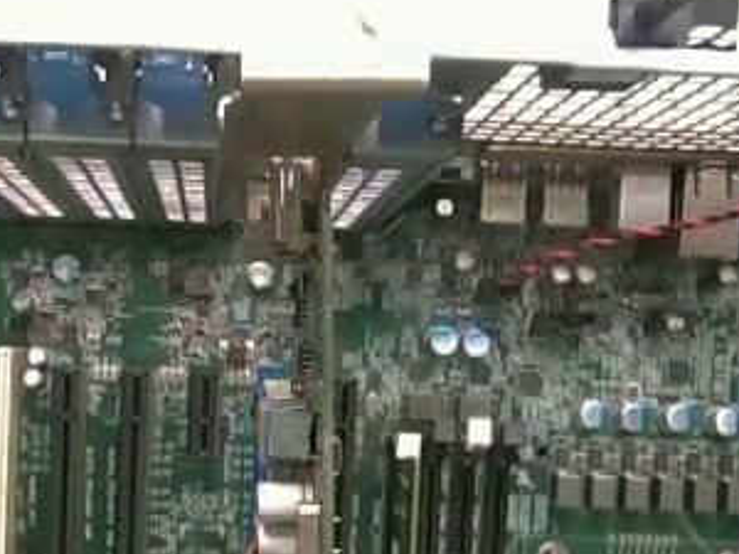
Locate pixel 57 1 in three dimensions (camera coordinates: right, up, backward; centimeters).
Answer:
(-4.6, 4.1, -14.4)

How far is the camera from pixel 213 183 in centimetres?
22.5

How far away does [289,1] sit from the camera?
14.9cm

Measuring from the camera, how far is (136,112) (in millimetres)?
185

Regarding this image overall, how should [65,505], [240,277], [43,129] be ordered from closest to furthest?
1. [43,129]
2. [65,505]
3. [240,277]

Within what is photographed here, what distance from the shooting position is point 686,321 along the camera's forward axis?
0.313m

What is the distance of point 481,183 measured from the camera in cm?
29.3

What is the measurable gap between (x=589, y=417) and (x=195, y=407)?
117 millimetres

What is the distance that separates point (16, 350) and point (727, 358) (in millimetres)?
215

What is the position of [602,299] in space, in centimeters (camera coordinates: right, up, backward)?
(7.0, -0.8, -31.0)

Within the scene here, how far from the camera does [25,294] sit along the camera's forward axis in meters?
0.275

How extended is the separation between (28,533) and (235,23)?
0.189 m

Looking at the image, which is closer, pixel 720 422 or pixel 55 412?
pixel 55 412

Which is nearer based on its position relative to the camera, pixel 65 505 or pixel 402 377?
pixel 65 505

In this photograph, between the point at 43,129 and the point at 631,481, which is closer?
the point at 43,129

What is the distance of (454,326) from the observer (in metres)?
0.302

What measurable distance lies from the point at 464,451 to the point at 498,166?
0.084m

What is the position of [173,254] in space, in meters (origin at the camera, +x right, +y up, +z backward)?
(-0.059, 0.007, -0.292)

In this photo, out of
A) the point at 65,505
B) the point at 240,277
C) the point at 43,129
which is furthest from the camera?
the point at 240,277

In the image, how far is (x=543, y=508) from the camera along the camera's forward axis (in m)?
0.301

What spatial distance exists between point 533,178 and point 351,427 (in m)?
0.089

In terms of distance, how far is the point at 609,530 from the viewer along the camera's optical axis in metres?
0.303

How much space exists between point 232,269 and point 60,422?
6.9 centimetres
